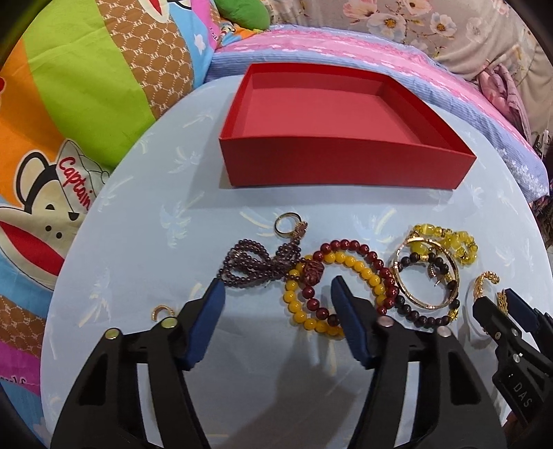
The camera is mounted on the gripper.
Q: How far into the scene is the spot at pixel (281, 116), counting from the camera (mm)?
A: 242 mm.
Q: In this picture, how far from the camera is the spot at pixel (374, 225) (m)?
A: 0.154 m.
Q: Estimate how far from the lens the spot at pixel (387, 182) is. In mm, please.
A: 170 mm.
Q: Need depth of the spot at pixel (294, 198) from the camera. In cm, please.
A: 16.9 cm.
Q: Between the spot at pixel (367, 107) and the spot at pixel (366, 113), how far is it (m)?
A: 0.026 m.
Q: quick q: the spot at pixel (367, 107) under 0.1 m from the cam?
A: No.
